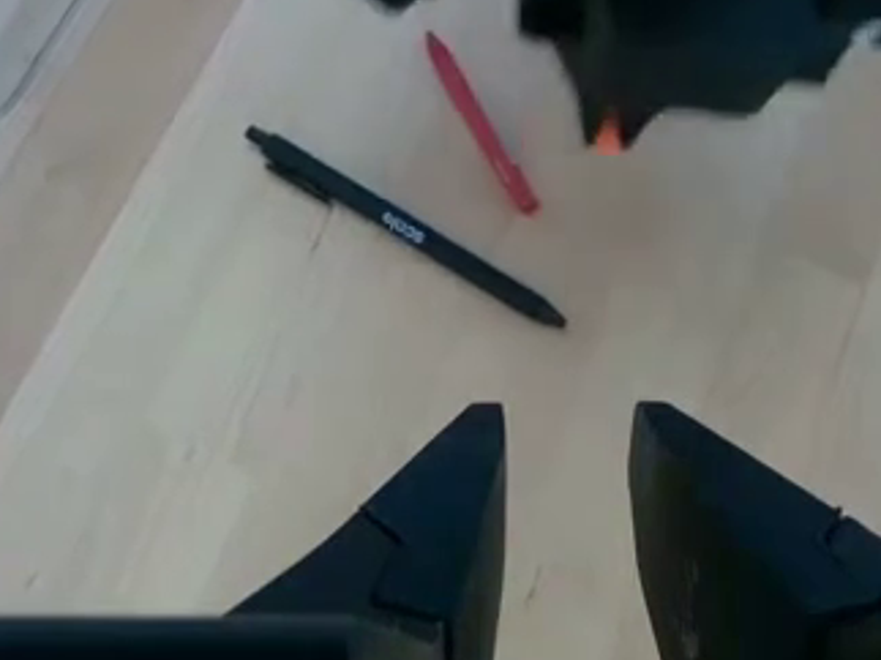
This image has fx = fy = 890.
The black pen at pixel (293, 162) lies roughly 26 cm from the fingertips.
